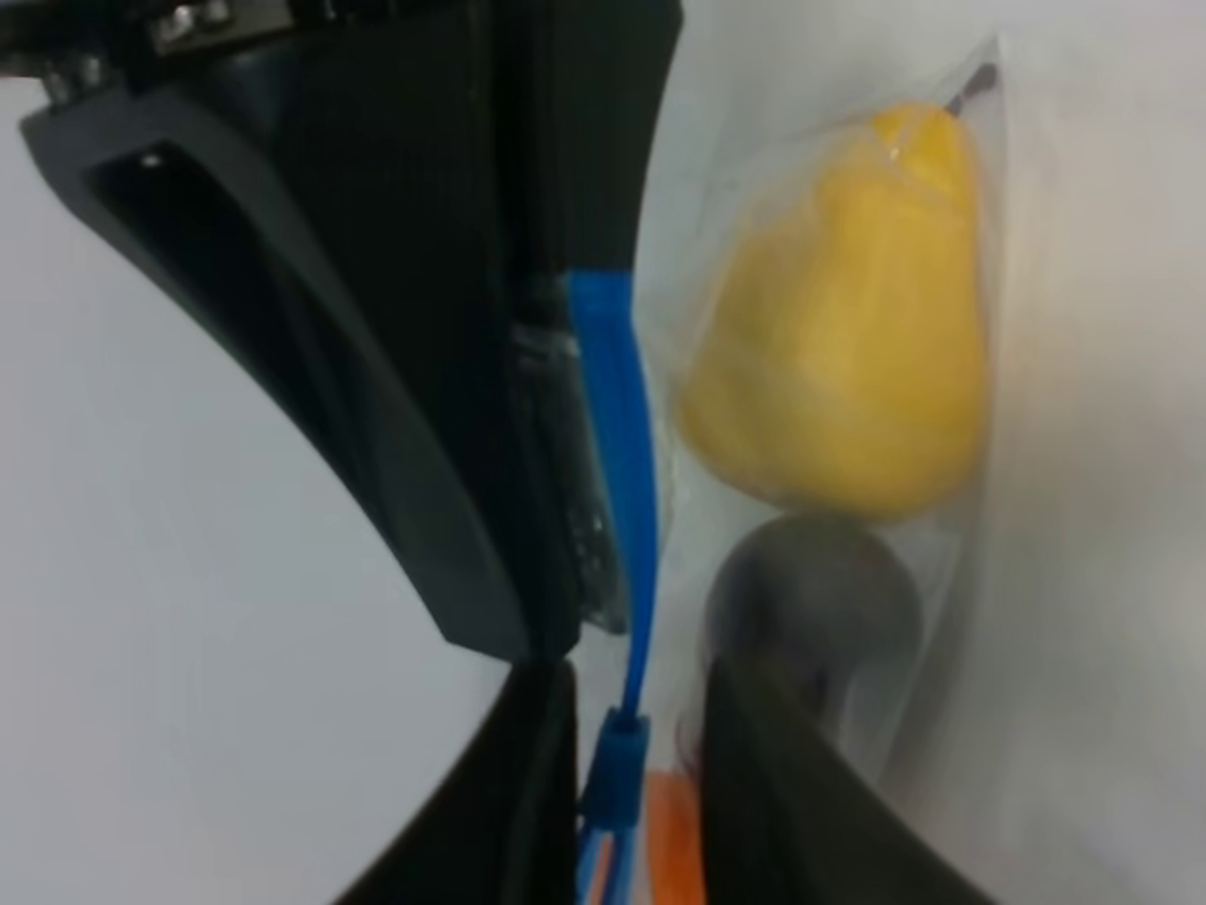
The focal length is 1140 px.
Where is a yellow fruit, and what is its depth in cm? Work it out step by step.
Pixel: (835, 387)
Endpoints: (818, 501), (874, 117)
Span in pixels = √((874 − 818)² + (501 − 117)²) = 388 px
Actual span ≈ 7.8 cm
Depth = focal length × actual span ÷ span in pixels = 1140 × 7.8 ÷ 388 = 22.9 cm
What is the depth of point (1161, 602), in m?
0.233
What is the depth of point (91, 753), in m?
0.472
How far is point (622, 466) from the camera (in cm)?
12.2
